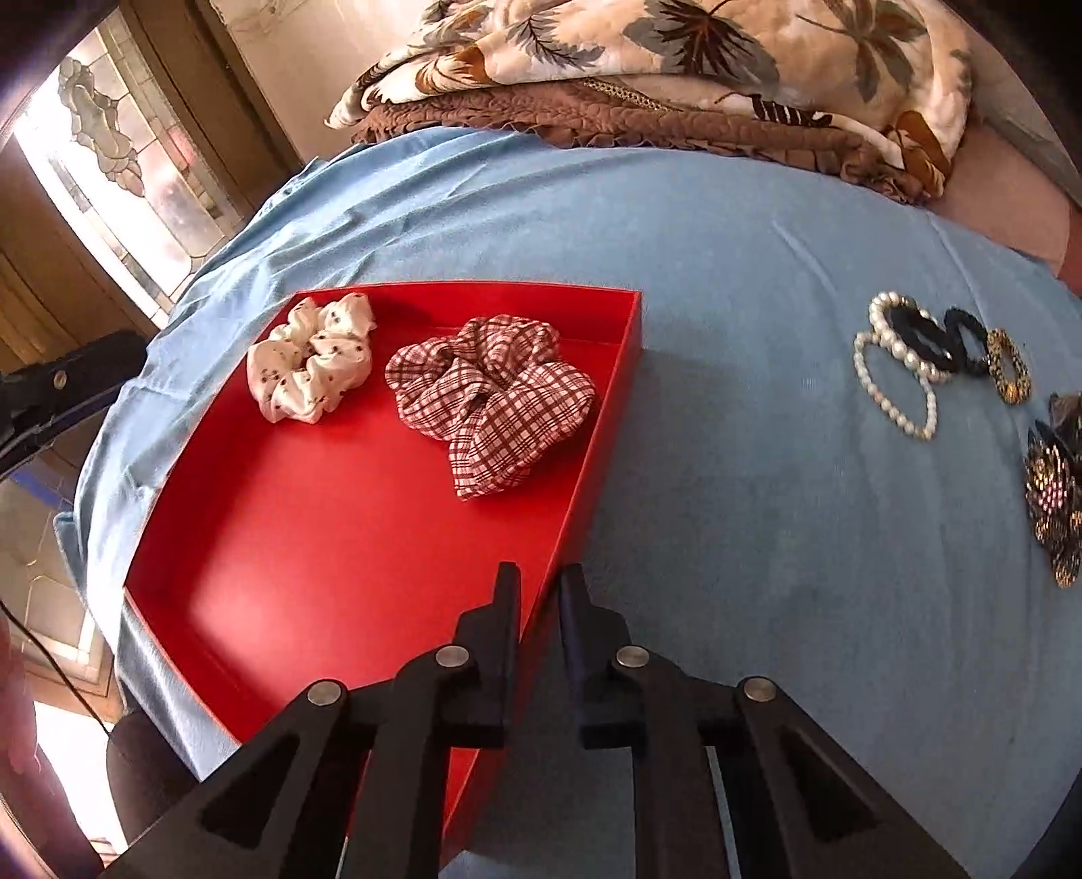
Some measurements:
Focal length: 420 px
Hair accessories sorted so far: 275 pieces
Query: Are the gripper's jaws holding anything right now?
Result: No, the gripper's jaws are empty.
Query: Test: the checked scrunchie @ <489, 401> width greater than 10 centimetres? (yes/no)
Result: no
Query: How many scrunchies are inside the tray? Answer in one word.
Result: Two
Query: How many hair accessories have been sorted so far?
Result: So far, 275 pieces have been sorted.
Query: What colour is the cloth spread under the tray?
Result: The cloth is blue.
